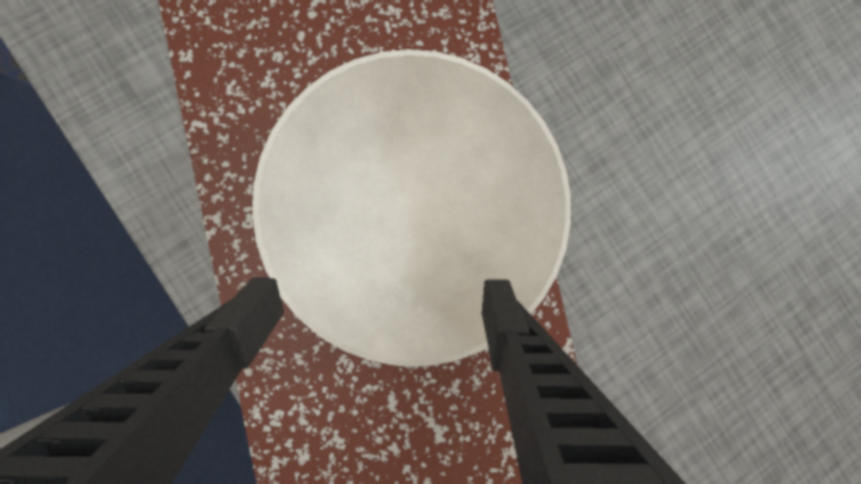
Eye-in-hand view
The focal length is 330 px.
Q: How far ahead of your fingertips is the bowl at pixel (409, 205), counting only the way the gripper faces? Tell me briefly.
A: Roughly 5.3 inches ahead of the tips.
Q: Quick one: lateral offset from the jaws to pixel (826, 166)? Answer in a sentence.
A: It comes to 13.3 inches right.
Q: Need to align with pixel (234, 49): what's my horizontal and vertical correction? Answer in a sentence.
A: It needs 4.9 inches left and 3.3 inches up.
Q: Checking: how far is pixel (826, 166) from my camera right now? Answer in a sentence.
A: Its depth is about 10.8 inches.
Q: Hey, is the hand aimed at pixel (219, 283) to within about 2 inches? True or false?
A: false
